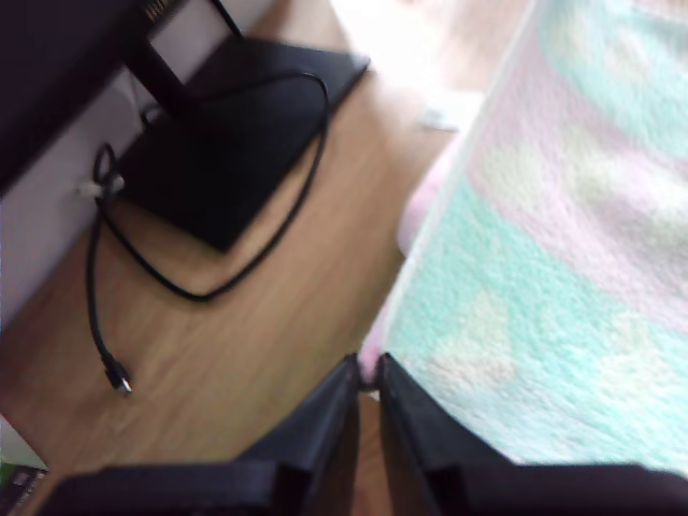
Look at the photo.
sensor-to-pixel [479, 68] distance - 0.322 meters
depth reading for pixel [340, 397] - 0.104 meters
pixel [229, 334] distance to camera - 0.296 meters
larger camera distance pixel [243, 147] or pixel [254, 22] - pixel [254, 22]
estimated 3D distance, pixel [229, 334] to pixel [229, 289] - 0.033 meters
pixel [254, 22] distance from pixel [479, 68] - 0.252 meters
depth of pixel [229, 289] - 0.315 meters
